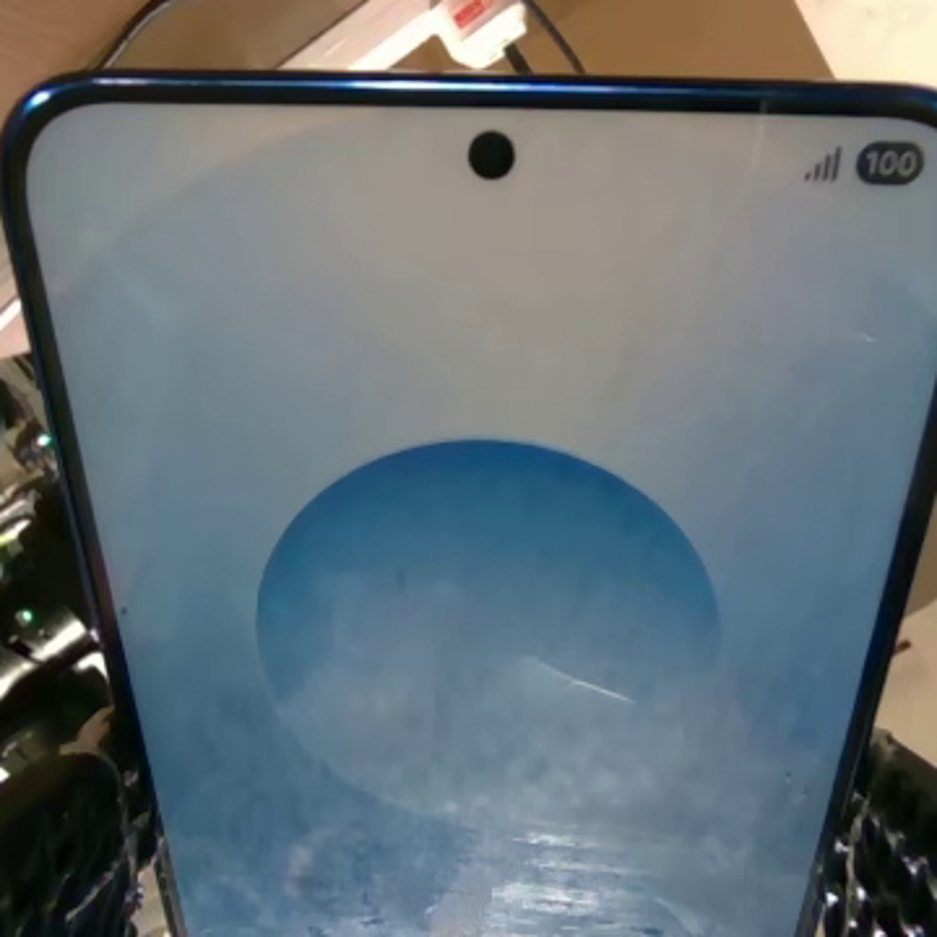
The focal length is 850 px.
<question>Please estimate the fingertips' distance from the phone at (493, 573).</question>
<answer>approximately 0.027 m</answer>
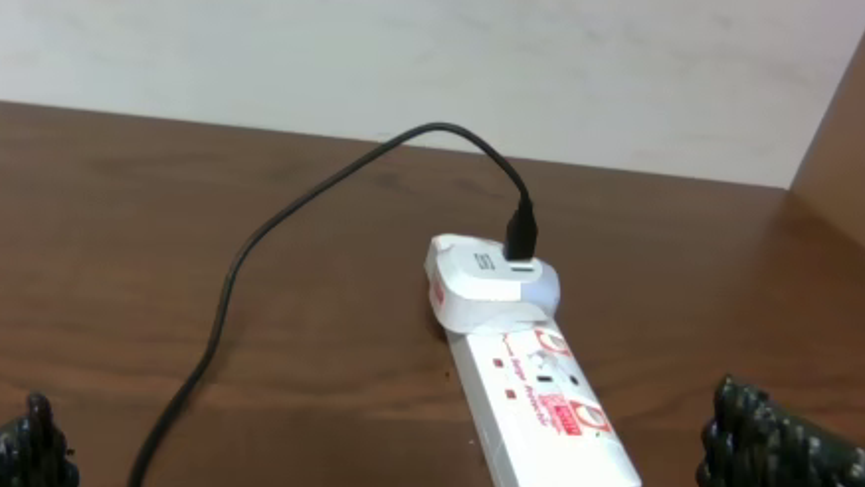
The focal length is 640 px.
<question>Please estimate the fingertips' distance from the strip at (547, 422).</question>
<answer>approximately 0.222 m</answer>
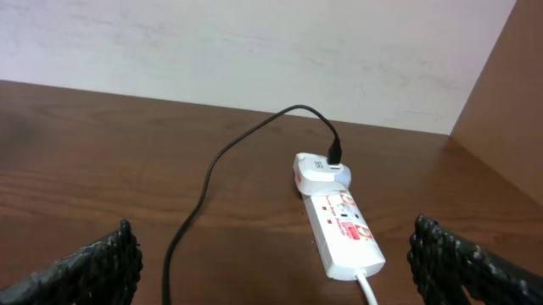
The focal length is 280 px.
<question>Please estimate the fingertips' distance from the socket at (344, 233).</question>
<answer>approximately 0.222 m</answer>
